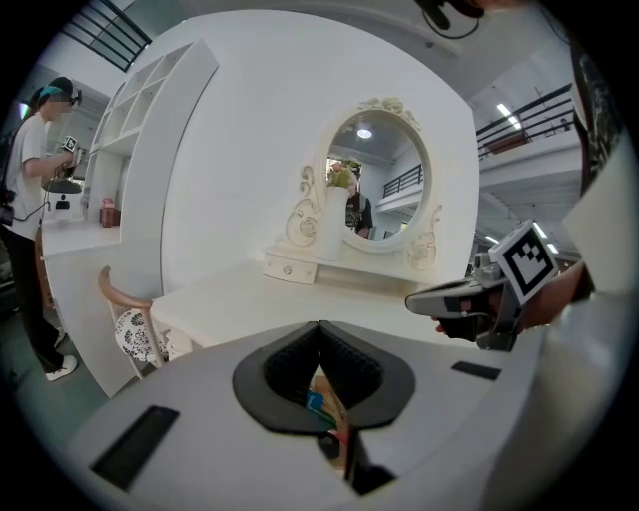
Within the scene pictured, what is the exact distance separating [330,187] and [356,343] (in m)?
0.473

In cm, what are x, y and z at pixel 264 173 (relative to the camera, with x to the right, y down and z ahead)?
(-22.3, -33.0, 56.0)

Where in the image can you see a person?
[40, 200]

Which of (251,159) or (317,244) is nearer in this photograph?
(317,244)

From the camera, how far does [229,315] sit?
24.5 centimetres

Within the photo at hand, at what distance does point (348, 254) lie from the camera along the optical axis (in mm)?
583

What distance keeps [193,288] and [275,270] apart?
24.0 centimetres

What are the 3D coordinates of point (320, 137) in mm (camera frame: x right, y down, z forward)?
(11, -474, 526)

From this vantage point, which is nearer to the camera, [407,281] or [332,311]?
[332,311]

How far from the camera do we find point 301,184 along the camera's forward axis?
55.0 cm

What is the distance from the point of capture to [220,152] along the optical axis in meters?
0.546

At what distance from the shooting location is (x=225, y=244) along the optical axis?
1.986ft

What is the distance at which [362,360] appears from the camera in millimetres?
64

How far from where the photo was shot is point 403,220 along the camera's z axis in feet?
1.971

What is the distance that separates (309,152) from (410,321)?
0.692m

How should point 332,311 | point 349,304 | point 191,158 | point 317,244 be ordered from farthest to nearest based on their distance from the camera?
point 191,158, point 317,244, point 349,304, point 332,311

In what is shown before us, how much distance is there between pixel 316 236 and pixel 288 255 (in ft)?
0.402

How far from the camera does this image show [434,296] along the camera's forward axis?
154mm
